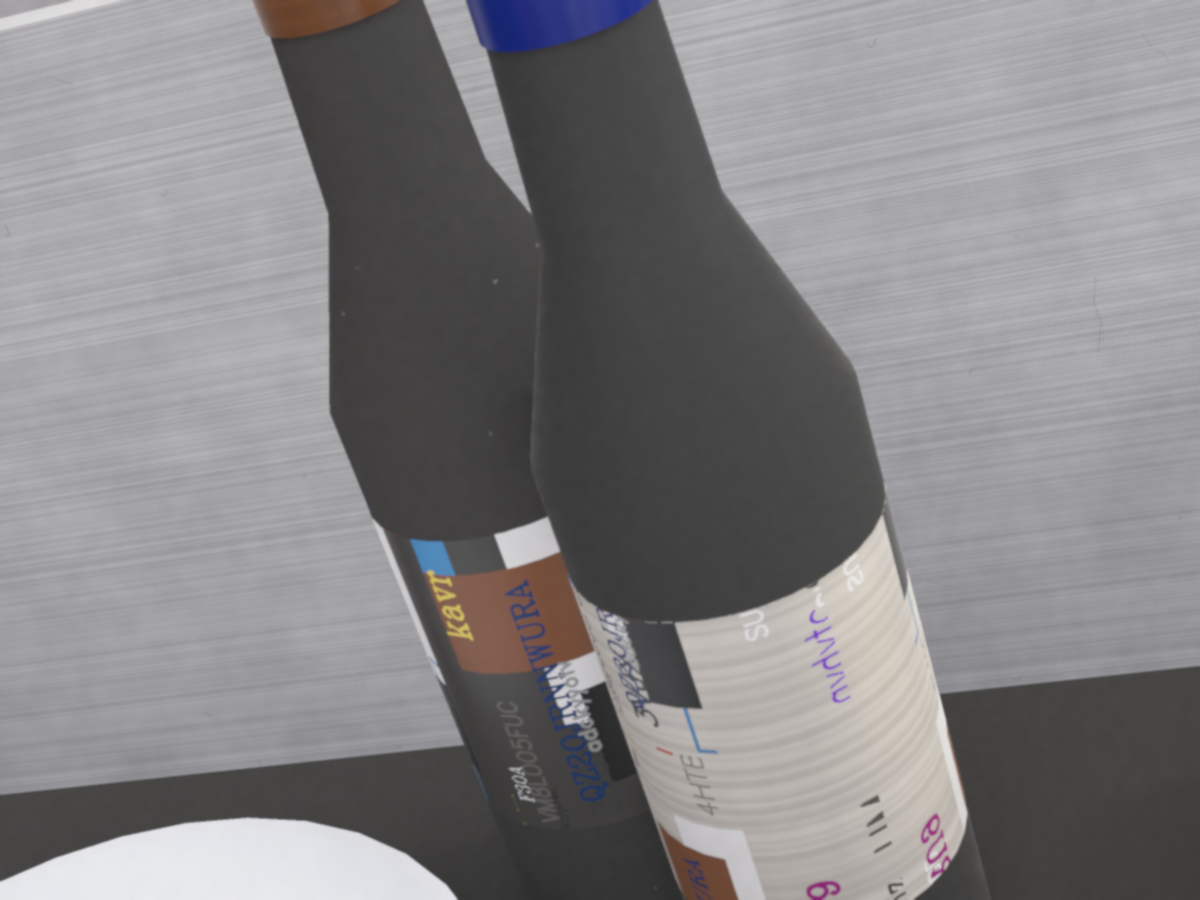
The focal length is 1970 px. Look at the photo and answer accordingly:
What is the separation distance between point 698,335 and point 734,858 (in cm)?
10.5

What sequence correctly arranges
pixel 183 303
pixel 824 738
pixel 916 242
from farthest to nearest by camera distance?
pixel 183 303 → pixel 916 242 → pixel 824 738

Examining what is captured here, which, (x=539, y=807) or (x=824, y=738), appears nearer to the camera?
(x=824, y=738)

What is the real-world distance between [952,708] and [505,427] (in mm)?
165

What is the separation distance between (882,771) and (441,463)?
100mm

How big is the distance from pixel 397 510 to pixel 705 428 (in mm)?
87

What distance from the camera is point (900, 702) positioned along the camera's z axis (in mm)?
356

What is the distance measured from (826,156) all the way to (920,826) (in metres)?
0.424

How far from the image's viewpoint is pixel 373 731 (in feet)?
3.117

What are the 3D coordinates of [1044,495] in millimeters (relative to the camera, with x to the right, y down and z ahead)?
(183, 19, 810)

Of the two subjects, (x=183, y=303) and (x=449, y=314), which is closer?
(x=449, y=314)

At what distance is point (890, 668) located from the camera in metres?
0.353

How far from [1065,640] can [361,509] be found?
0.313 meters

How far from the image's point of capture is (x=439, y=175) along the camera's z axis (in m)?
0.363

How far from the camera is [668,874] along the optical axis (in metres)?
0.424

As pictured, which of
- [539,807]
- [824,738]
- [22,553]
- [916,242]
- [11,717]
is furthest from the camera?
[11,717]

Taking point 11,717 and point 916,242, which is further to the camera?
point 11,717

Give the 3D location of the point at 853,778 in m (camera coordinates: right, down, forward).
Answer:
(0.046, 0.059, 0.354)

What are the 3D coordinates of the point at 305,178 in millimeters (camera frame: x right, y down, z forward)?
(-119, -110, 796)

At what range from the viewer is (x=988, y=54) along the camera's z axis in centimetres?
71.6

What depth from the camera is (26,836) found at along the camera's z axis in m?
0.547

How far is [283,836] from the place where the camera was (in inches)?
16.57

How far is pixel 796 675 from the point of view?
0.342 metres
